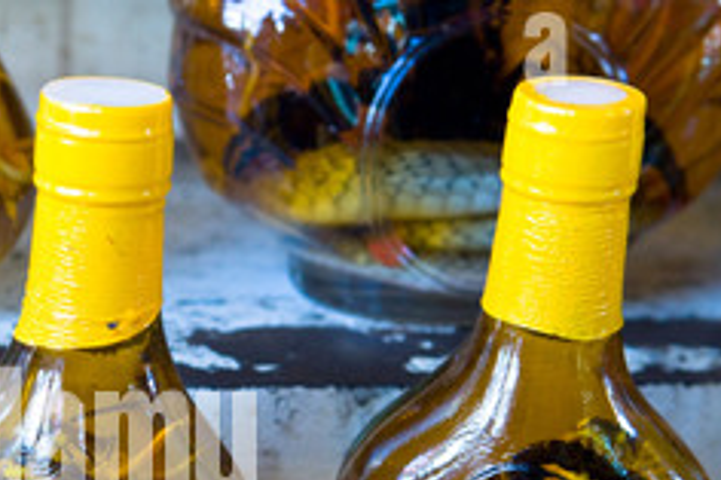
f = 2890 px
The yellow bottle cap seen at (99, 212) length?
2.4 inches.
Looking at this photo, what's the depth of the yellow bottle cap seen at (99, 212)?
26.0 inches from the camera.
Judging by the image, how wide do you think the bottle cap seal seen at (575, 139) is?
About 1.3 inches across.
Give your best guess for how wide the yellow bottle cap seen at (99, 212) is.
Probably around 1.1 inches.
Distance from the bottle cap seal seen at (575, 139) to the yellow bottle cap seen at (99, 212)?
About 4.4 inches apart.
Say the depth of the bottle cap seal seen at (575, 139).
I'd say 26.1 inches.
